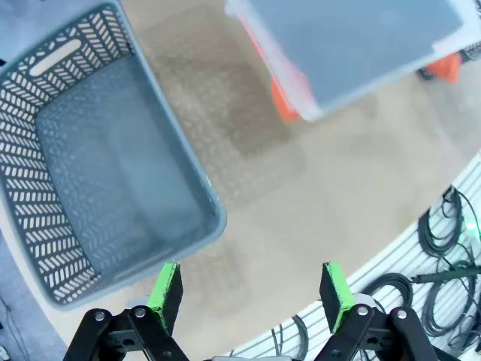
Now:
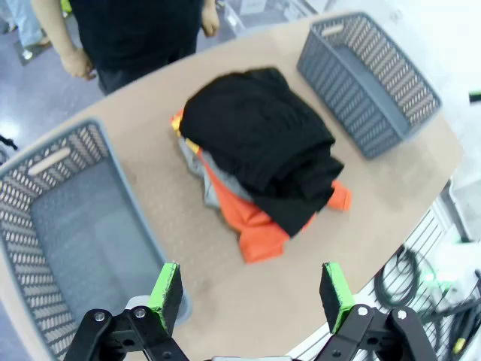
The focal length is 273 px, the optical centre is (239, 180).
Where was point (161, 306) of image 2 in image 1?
on the gripper
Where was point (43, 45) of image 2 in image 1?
hidden
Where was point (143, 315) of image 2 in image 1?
on the gripper
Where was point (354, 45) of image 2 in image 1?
out of view
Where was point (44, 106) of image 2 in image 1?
hidden
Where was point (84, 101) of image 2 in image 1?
hidden
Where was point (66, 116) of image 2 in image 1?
hidden
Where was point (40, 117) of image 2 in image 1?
hidden
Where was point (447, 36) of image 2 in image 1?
out of view
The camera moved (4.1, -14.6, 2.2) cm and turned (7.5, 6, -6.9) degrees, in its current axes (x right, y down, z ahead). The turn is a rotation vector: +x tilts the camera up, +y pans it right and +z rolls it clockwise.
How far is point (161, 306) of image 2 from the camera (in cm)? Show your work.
Match in image 1: it moves with the camera, so can't triangulate
Estimated depth ~ 9.8 cm
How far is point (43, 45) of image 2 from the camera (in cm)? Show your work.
Match in image 1: hidden, so can't triangulate
Estimated depth ~ 115.6 cm
